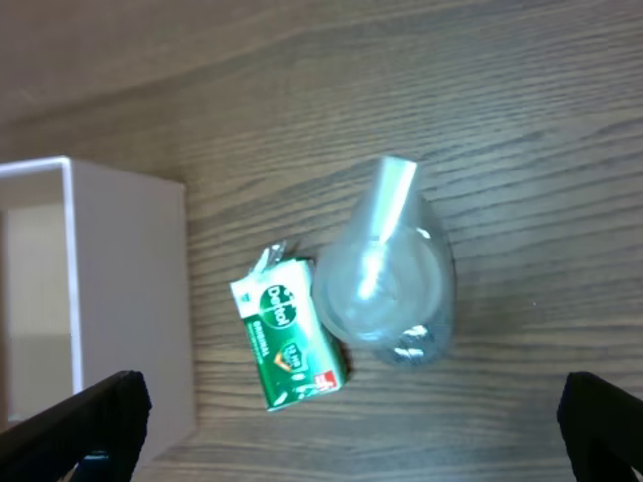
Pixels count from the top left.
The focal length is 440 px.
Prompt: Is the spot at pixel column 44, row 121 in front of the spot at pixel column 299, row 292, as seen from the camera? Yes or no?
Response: No.

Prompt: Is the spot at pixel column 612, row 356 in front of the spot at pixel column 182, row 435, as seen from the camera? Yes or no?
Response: Yes.

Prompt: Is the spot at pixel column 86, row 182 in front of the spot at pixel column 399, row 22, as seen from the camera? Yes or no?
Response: Yes.

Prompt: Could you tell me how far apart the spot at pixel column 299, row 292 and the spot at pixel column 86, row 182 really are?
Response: About 13.6 cm.

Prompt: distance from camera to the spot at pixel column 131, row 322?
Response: About 27.0 cm.

